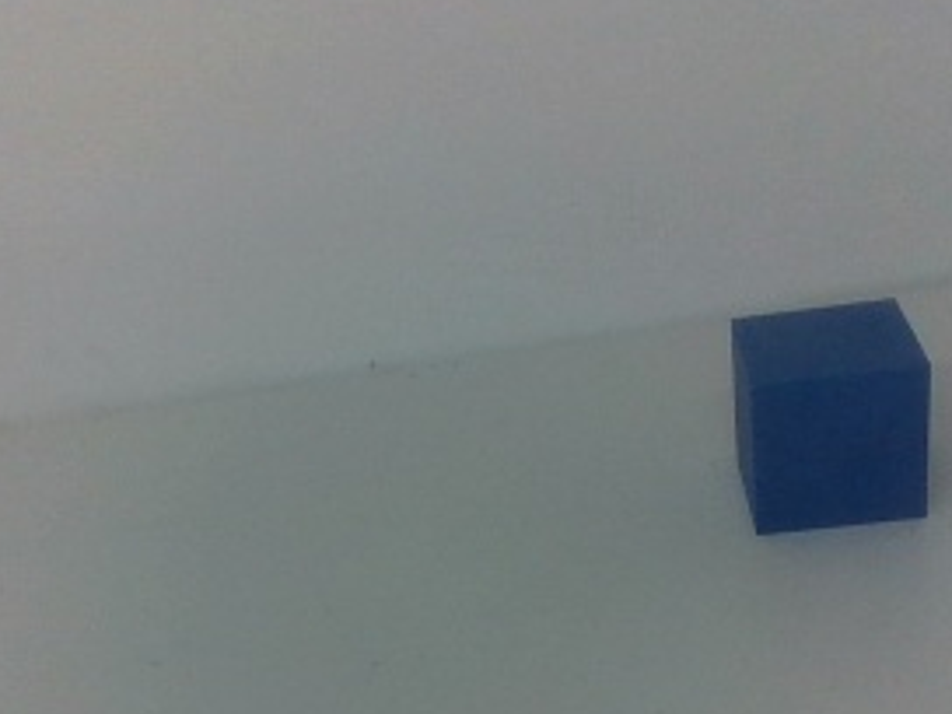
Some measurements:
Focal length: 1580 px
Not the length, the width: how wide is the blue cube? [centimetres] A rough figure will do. 5
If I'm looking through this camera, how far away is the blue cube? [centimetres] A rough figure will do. 45
